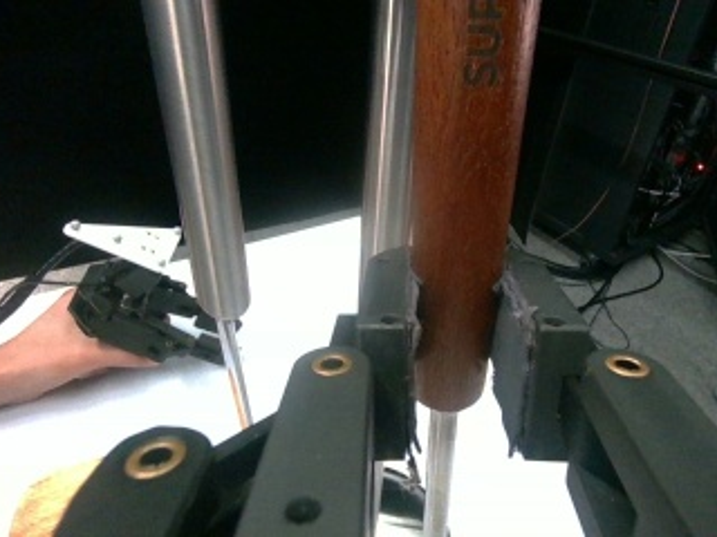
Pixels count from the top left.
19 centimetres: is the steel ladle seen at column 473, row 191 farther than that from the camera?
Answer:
no
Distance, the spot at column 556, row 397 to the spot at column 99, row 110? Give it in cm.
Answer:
Approximately 122.5 centimetres.
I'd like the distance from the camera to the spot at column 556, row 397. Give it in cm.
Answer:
Maybe 7.4 centimetres.
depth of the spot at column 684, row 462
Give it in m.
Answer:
Looks like 0.049 metres.
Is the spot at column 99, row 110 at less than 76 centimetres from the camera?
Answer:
no
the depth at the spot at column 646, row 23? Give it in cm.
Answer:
Looks like 122.7 centimetres.
